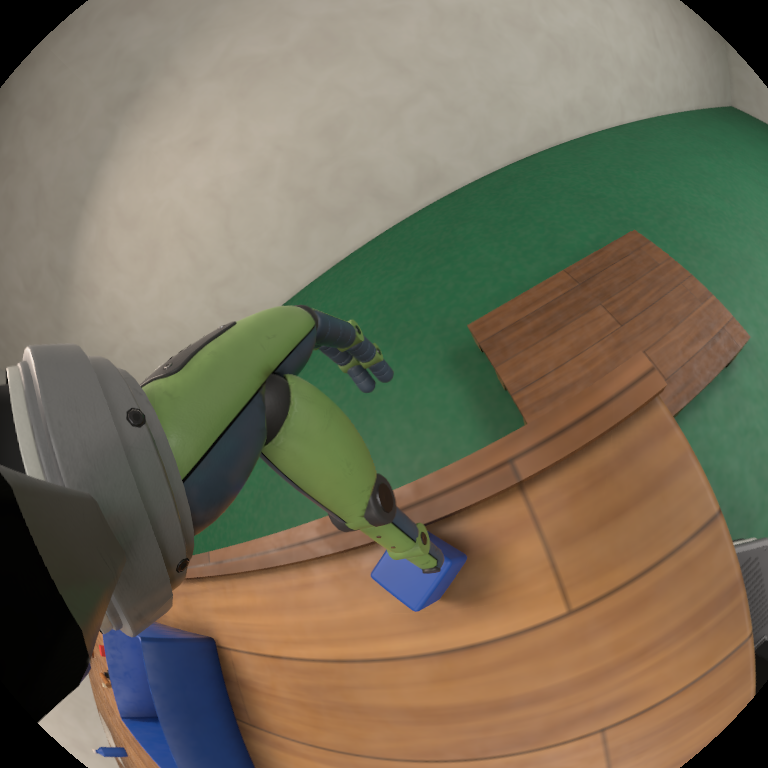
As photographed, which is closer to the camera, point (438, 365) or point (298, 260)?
point (438, 365)

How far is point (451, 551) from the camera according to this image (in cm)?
19.7

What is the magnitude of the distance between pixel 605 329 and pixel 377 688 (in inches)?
48.77

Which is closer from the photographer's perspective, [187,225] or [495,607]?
[495,607]

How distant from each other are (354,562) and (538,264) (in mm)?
1664

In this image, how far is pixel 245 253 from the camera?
214.7 cm

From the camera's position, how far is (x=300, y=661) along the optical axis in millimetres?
216

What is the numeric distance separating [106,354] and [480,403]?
150.37 inches

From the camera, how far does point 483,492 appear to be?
0.215 metres

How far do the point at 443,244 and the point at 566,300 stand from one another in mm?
1085

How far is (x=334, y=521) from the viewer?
0.103m

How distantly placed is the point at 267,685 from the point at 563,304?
1.426m

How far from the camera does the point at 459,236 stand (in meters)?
1.812

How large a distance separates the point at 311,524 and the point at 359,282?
6.801ft

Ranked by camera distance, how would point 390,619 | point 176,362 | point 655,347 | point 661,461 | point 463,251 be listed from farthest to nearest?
point 463,251, point 655,347, point 390,619, point 661,461, point 176,362

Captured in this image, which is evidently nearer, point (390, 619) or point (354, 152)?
point (390, 619)

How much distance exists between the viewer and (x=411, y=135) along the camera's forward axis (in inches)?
66.84

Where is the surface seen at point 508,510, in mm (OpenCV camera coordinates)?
(102, 104, 210)

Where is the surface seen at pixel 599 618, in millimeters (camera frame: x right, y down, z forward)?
(164, 178, 126)

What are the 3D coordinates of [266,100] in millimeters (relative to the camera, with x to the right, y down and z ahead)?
(-821, -1981, 1230)

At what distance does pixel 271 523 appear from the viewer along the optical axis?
4.948 feet

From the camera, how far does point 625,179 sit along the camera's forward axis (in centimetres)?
126.1

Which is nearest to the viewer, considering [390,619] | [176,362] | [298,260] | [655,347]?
[176,362]
